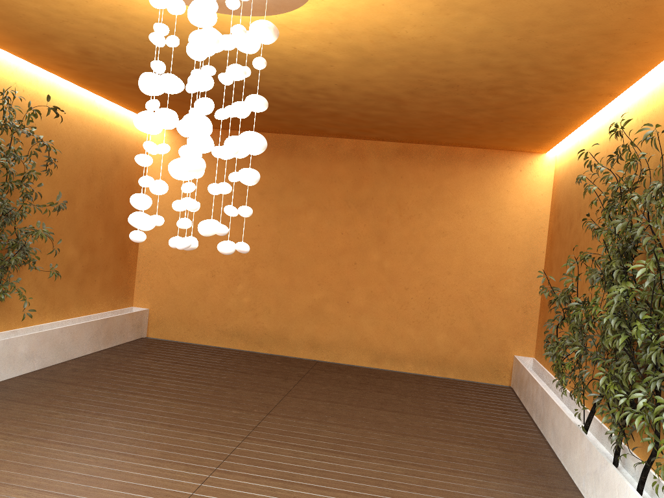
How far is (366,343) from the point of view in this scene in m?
7.65

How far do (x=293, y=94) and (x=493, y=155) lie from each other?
306cm

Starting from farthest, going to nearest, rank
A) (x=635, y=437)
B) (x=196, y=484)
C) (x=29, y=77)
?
(x=29, y=77) → (x=635, y=437) → (x=196, y=484)

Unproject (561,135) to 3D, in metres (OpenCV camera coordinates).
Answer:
(2.47, -1.22, 6.19)

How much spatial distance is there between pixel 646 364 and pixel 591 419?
1170 mm

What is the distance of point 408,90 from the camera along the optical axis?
5057mm

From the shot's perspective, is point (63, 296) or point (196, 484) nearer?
point (196, 484)

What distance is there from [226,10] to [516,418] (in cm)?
468

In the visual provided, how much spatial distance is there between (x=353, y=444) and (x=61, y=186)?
4.22 metres

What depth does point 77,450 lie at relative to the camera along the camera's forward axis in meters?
3.93

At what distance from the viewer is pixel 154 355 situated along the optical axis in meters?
6.98

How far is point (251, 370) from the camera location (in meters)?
6.73

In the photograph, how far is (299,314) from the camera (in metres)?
7.79

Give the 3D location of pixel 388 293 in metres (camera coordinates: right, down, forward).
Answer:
(0.75, 0.59, 7.60)

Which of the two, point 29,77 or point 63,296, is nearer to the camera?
point 29,77

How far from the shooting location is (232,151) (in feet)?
9.43

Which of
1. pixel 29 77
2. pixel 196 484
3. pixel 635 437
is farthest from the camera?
pixel 29 77

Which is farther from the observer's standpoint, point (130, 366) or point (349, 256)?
point (349, 256)

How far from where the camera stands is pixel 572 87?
4.49m

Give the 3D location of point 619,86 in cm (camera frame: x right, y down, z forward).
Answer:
(218, -123, 436)

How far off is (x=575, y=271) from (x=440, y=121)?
208 cm

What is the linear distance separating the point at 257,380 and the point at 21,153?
10.9 ft

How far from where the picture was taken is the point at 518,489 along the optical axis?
403cm
